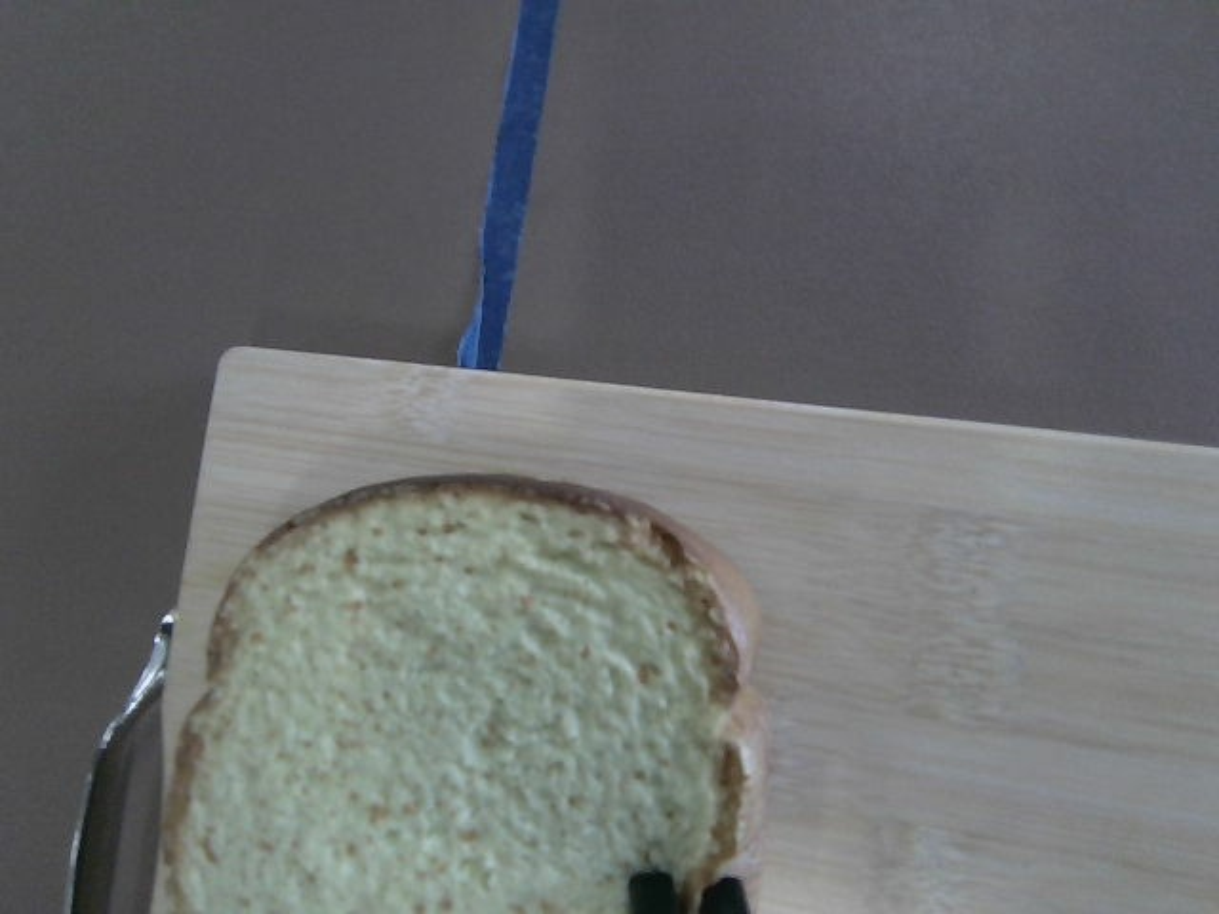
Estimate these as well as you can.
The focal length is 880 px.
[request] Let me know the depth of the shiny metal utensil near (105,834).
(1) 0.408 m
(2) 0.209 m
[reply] (2)
